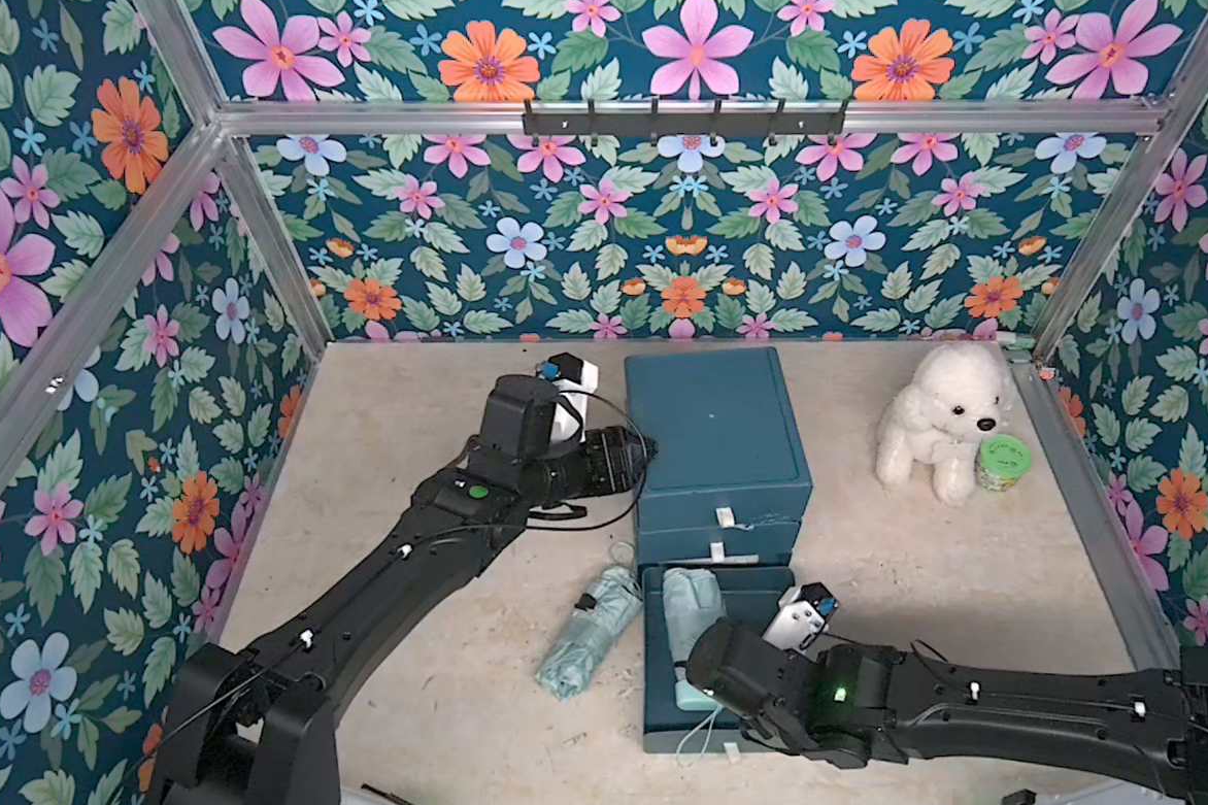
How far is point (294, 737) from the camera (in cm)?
41.4
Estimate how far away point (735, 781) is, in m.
0.814
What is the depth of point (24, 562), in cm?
69.9
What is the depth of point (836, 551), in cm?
98.7
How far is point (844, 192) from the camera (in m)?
1.057
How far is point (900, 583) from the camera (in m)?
0.961
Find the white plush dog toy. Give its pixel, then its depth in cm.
(960, 395), 92.5 cm
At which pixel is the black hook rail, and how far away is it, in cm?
(716, 125), 93.6 cm
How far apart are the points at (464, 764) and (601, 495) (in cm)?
35.7
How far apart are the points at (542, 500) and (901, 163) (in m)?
0.691
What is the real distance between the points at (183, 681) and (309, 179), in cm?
78.7
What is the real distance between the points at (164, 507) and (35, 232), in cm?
34.0
